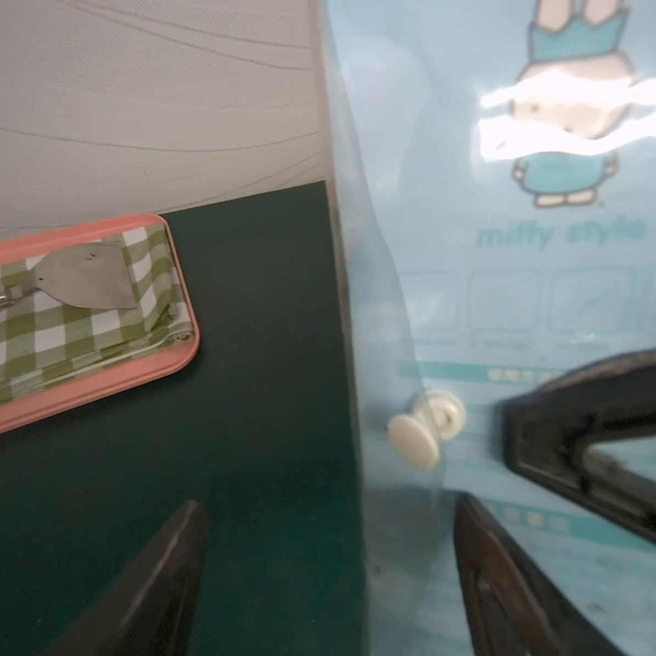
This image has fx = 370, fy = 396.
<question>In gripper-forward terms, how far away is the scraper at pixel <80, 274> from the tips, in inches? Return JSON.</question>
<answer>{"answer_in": 11.2}</answer>
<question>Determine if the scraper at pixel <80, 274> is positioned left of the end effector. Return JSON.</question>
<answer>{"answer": true}</answer>
